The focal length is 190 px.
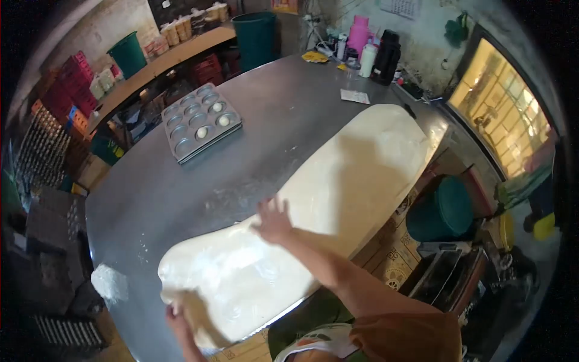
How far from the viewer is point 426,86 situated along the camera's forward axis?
3.062ft

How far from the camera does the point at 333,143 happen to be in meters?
0.74

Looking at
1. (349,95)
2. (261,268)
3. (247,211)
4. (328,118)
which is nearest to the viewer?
(261,268)

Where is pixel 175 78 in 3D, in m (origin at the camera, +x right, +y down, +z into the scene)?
(-1.573, -1.533, 2.033)

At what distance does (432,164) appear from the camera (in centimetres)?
127.5

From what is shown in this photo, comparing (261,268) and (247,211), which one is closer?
(261,268)

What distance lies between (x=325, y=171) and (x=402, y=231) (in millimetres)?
1187

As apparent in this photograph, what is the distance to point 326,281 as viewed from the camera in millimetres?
400

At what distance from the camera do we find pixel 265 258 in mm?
565

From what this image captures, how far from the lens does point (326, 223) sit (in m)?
0.60

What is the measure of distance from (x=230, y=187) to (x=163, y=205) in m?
0.30

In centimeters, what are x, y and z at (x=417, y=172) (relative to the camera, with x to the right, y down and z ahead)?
(62.6, -5.4, 70.1)

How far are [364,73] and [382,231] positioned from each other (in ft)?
3.97

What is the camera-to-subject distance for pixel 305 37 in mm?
1240

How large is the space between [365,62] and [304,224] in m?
1.00

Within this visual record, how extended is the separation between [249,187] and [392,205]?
58.1 centimetres

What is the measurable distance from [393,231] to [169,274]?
159.1 centimetres

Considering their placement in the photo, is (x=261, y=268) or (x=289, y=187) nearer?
(x=261, y=268)

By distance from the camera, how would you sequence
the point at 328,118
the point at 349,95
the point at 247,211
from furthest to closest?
1. the point at 328,118
2. the point at 349,95
3. the point at 247,211

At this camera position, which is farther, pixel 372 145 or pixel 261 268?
pixel 372 145

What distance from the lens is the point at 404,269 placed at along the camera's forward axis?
4.092 ft

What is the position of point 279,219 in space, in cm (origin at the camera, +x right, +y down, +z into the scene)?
(-1.5, 11.9, 61.8)

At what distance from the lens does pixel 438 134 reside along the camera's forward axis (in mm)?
846
